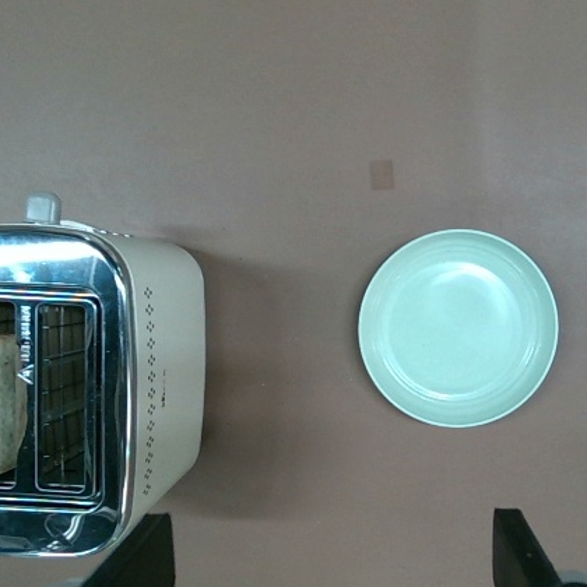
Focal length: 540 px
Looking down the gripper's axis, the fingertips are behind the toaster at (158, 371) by 27.2cm.
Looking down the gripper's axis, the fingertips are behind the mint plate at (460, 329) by 39.3cm.
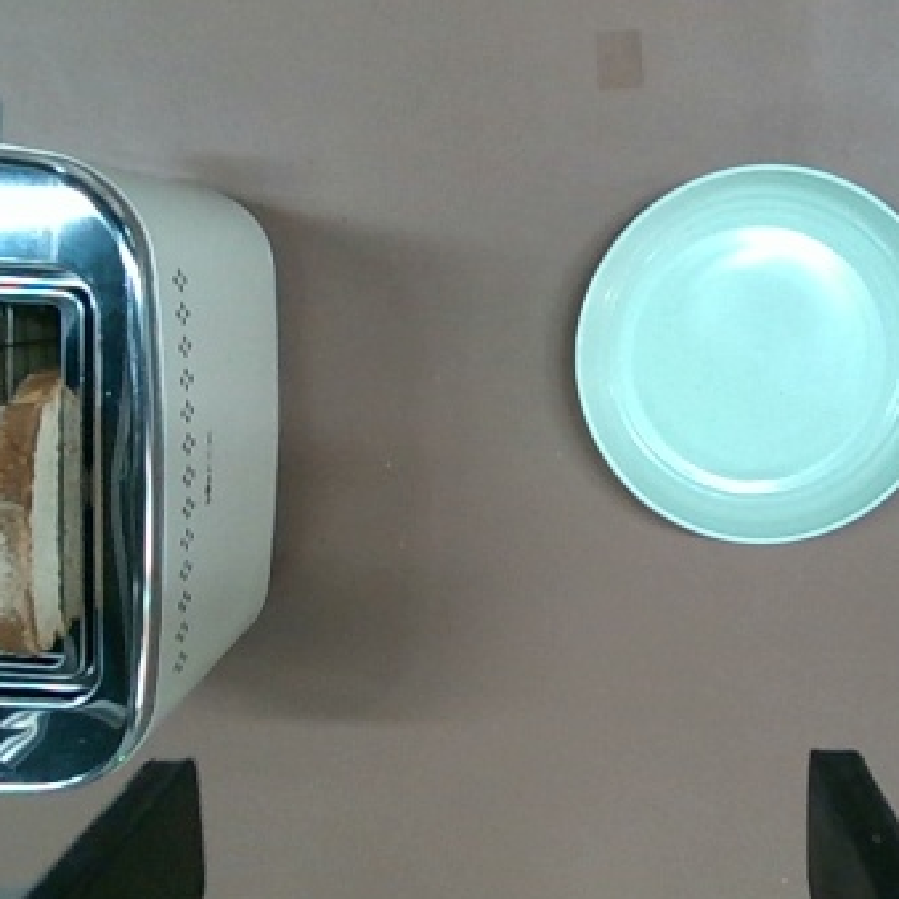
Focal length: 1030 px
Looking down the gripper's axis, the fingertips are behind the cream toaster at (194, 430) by 25.9cm.
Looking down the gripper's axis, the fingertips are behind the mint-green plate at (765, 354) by 39.2cm.
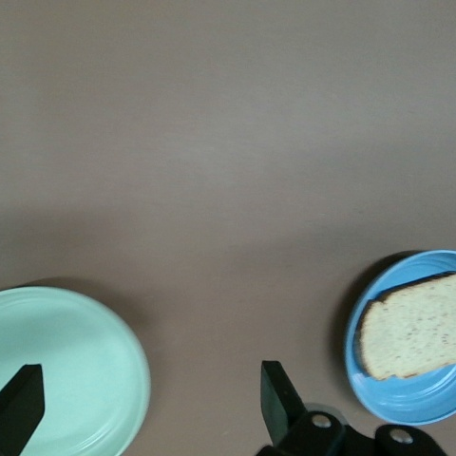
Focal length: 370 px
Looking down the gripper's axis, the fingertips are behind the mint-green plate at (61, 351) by 17.2cm.
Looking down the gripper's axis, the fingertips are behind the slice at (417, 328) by 23.0cm.
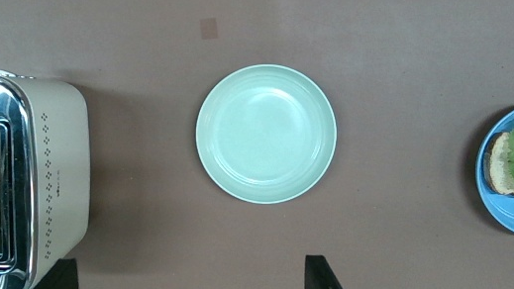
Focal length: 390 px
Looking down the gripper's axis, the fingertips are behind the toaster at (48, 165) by 26.1cm.
